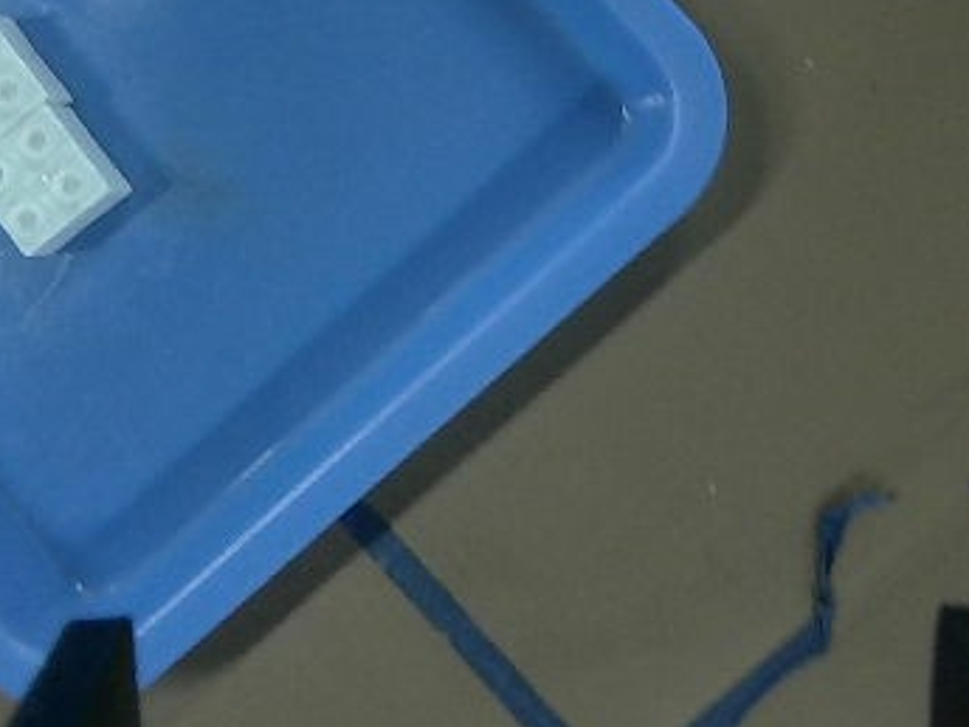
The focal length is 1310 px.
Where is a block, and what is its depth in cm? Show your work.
Pixel: (46, 181)
Edges: (9, 132), (83, 228)
Apparent span = sqrt((83 - 9)^2 + (228 - 132)^2) = 121 px
True span ≈ 3.5 cm
Depth = focal length * true span / apparent span = 1310 * 3.5 / 121 = 37.9 cm
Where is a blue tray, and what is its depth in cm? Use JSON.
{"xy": [398, 100], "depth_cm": 38.5}
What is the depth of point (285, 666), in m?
0.387
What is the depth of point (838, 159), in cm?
37.2
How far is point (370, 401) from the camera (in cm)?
36.4
